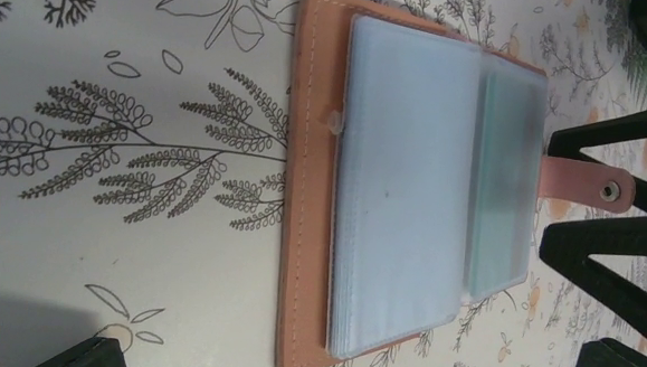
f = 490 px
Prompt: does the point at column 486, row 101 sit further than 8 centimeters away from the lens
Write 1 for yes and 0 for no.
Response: 1

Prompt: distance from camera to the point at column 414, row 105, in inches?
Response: ~5.6 inches

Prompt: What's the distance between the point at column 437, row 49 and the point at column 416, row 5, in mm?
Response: ~20 millimeters

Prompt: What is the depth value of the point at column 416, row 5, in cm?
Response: ~15.5 centimeters

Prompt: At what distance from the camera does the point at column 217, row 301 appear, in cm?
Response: ~11.6 centimeters

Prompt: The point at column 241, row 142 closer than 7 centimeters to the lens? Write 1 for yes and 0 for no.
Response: 0

